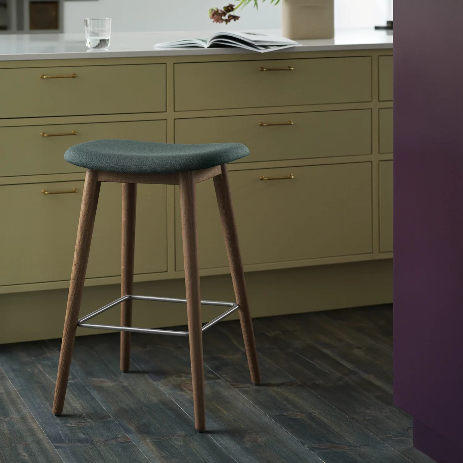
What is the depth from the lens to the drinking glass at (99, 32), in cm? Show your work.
Edges: (97, 18), (97, 49)
True span across the line of sight ≈ 10.2 cm
Span in pixels = 49 - 18 = 31 px
Focal length ≈ 1340 px
Distance from the camera = focal length × true span / span in pixels = 1340 × 10.2 / 31 = 440.9 cm
